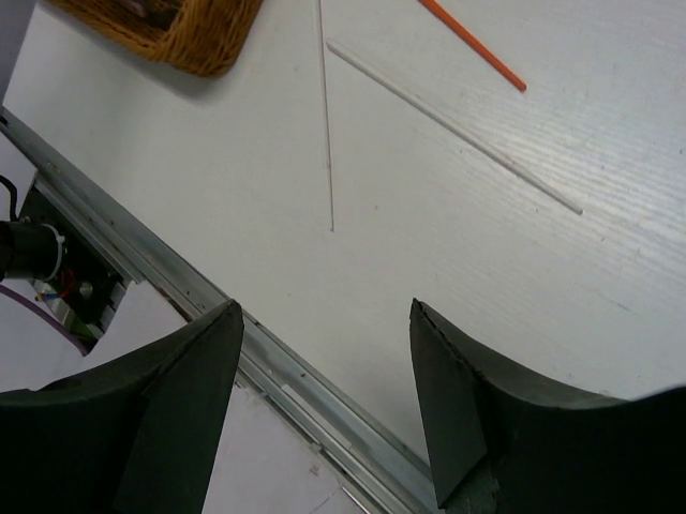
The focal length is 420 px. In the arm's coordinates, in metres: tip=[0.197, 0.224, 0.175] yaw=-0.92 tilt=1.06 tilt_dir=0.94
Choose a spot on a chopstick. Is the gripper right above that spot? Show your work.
Chopstick: at (510, 75)
Spot straight below the gripper: (439, 308)
Offset right in the picture ≈ 0.053 m
Offset up in the picture ≈ 0.155 m
Picture right, in the arm's axes = (cos(yaw), sin(yaw)) = (cos(-0.92), sin(-0.92)) = (0.606, -0.796)
Picture up, in the arm's axes = (-sin(yaw), cos(yaw)) = (0.796, 0.606)
Move = offset right × picture right + offset up × picture up = 0.053 × (0.606, -0.796) + 0.155 × (0.796, 0.606) = (0.155, 0.052) m
New position = tip + move = (0.197, 0.224) + (0.155, 0.052) = (0.352, 0.276) m
Distance to move = √(0.155² + 0.052²) = 0.163 m
Lined up (within 0.02 m)? 0.163 ≥ 0.02, so no
